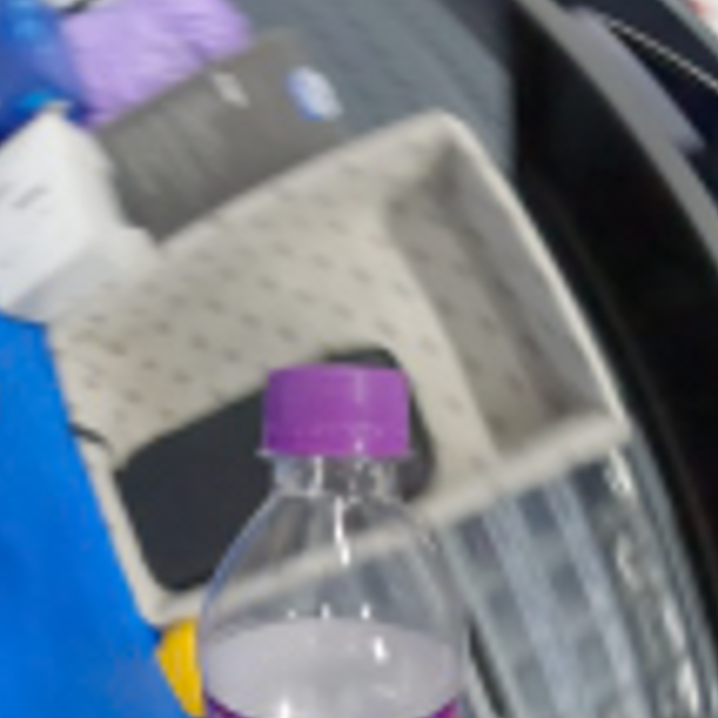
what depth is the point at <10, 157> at 39 centimeters
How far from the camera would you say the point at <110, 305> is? 42 centimeters
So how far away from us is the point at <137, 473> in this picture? 39 centimeters
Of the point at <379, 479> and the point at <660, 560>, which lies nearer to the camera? the point at <379, 479>
